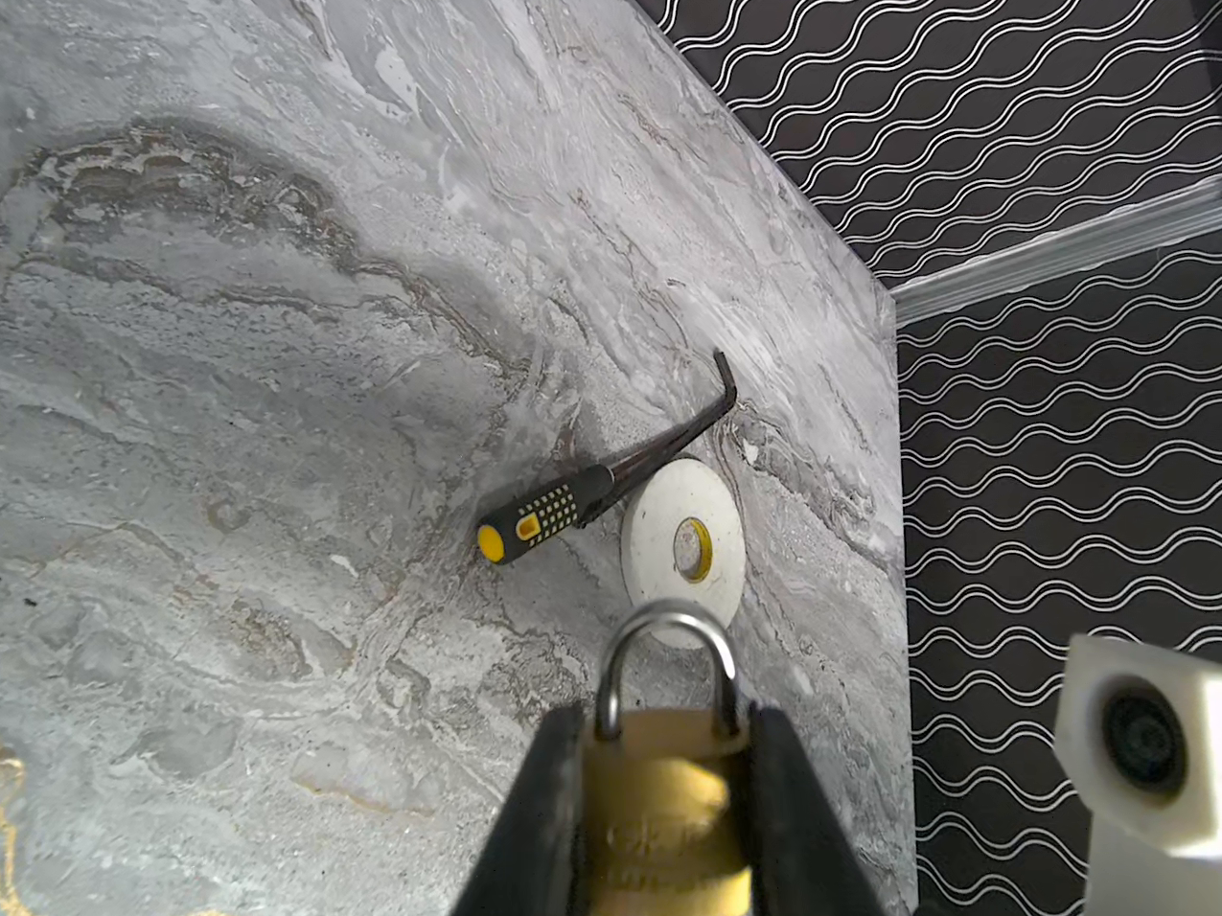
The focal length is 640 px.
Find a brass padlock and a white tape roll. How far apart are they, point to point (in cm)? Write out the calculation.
Brass padlock: pixel (664, 760), depth ≈ 7.7 cm
White tape roll: pixel (683, 532), depth ≈ 45.0 cm
Difference in the image plane ≈ 5.8 cm
Depth difference = 45.0 - 7.7 = 37.3 cm
Distance = sqrt(difference in the image plane^2 + depth difference^2) = sqrt(5.8^2 + 37.3^2) = 37.7 cm
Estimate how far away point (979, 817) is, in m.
0.620
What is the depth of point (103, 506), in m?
0.232
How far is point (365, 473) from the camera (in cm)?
30.4
